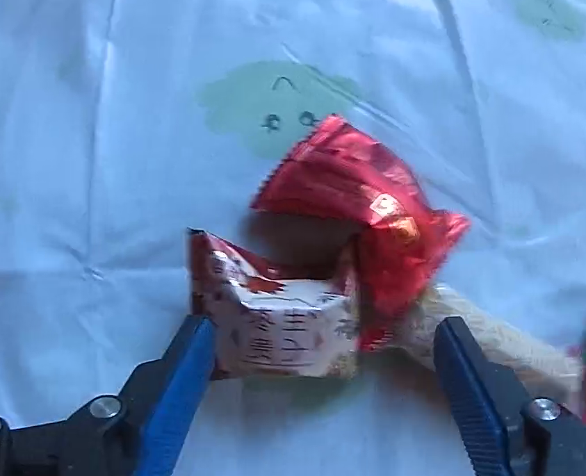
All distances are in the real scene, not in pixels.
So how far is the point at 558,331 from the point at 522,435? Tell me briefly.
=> Just about 13.9 centimetres.
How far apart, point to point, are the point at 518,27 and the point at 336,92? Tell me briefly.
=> Just about 12.9 centimetres.
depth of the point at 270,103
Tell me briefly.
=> I'd estimate 16.9 centimetres.
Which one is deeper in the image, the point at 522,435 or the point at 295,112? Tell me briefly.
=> The more distant is the point at 295,112.
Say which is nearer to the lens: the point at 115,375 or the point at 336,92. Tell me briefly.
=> The point at 115,375 is closer to the camera.
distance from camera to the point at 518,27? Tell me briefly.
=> Roughly 20.1 centimetres.
